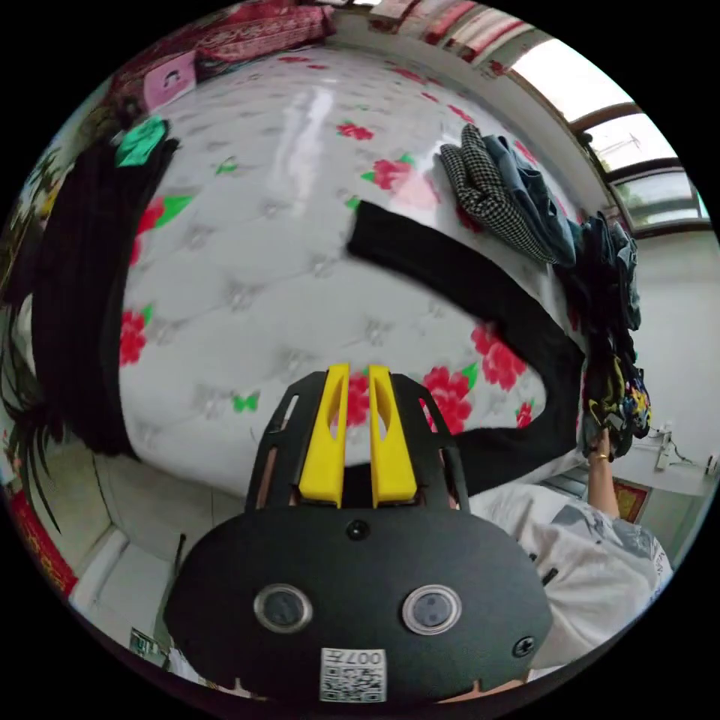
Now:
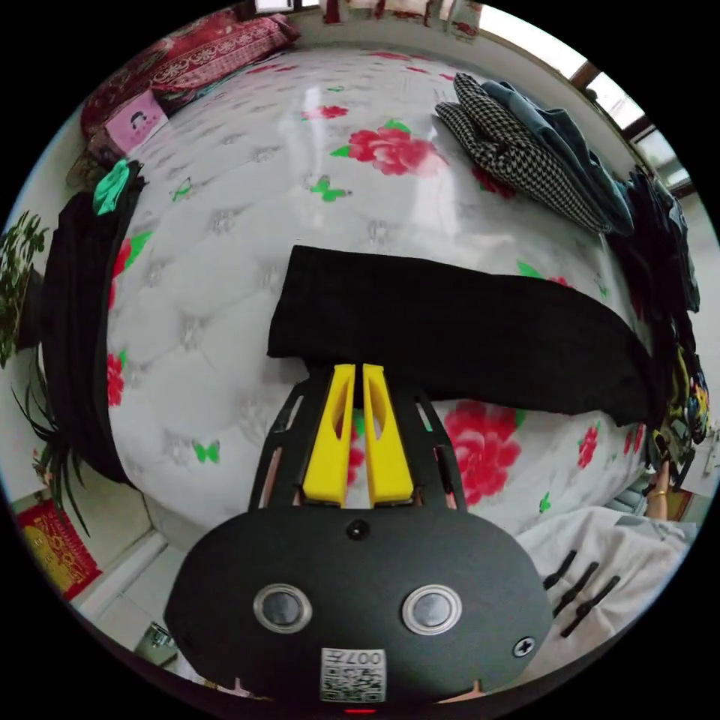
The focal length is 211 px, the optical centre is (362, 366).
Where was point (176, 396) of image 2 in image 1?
[216, 350]
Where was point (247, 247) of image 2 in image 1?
[295, 237]
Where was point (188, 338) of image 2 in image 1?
[236, 301]
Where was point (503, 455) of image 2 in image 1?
[461, 407]
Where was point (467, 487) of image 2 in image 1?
hidden
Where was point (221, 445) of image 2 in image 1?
[261, 392]
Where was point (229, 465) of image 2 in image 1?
[266, 409]
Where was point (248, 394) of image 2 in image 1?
[291, 350]
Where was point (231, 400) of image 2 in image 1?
[275, 353]
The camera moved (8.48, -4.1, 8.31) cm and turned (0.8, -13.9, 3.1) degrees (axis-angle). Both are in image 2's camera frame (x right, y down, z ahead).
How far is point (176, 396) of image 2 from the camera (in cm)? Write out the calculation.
Match in image 1: (216, 350)
Lens distortion: too large to triangulate
Estimated depth ≈ 18.0 cm
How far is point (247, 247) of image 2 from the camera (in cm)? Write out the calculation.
Match in image 1: (295, 237)
Lens distortion: too large to triangulate
Estimated depth ≈ 18.8 cm
